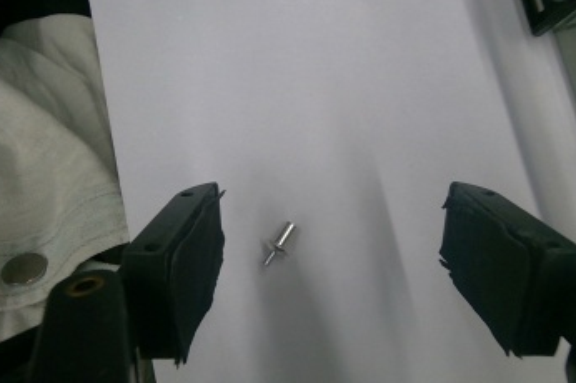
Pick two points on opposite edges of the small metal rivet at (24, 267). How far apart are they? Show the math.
Actual size ≈ 1.3 cm
Opposite edges: (24, 253), (24, 283)
Apparent size = 283 − 253 = 30 px
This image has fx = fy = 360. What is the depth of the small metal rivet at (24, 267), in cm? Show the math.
Depth = focal length × actual size / apparent size = 360 × 1.3 / 30 = 15.6 cm
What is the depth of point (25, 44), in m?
0.25
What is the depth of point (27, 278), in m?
0.14
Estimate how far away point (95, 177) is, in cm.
15.5
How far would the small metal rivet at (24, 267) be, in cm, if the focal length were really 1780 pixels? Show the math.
Depth = focal length × actual size / apparent size = 1780 × 1.3 / 30 = 77.1 cm
